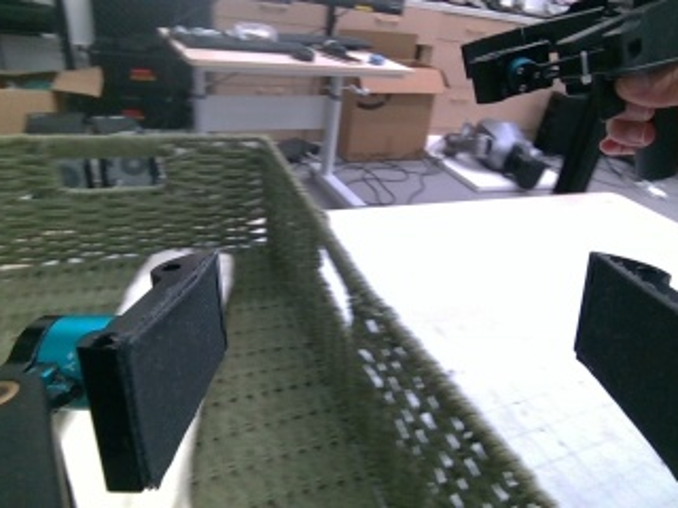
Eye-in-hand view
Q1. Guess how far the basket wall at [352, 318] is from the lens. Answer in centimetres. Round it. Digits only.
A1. 25

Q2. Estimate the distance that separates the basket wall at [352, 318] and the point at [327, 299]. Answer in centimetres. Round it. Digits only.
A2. 6

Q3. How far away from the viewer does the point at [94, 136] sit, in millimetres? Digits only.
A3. 369

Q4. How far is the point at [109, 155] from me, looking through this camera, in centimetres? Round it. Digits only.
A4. 38

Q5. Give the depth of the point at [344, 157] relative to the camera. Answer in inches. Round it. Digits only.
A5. 104

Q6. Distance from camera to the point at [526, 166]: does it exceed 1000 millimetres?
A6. Yes.

